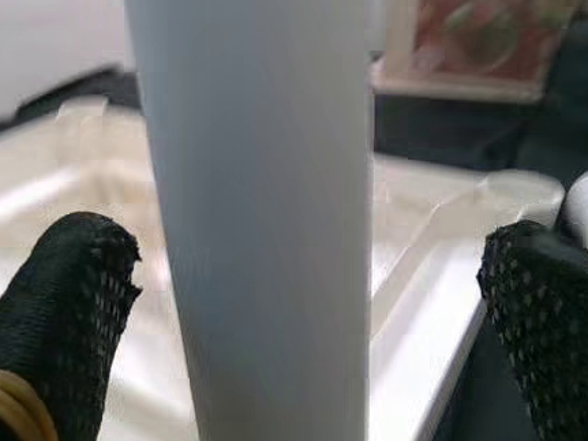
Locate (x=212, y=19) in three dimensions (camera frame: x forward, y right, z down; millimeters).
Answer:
(69, -10, -25)

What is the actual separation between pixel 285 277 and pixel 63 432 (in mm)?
36

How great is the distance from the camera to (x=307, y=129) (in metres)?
0.076

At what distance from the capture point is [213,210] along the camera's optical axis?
0.261ft

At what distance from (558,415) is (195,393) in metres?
0.055

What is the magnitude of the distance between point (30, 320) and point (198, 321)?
1.12 inches

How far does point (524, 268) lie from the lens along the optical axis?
0.087m

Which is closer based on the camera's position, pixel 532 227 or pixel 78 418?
pixel 78 418

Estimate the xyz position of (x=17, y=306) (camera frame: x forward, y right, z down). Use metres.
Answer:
(0.067, -0.034, 0.011)

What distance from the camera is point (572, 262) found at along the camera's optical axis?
3.25 inches

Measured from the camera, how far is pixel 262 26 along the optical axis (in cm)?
6.9

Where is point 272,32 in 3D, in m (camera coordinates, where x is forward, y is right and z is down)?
(0.070, -0.003, -0.024)

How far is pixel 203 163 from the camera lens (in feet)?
0.253

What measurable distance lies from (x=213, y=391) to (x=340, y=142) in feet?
0.147

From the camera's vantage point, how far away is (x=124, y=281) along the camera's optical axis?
8.4 cm

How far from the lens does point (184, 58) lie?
7.2 cm

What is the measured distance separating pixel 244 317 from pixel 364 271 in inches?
0.85

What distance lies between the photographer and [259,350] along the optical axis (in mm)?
85

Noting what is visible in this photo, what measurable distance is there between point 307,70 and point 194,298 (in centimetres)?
3.9
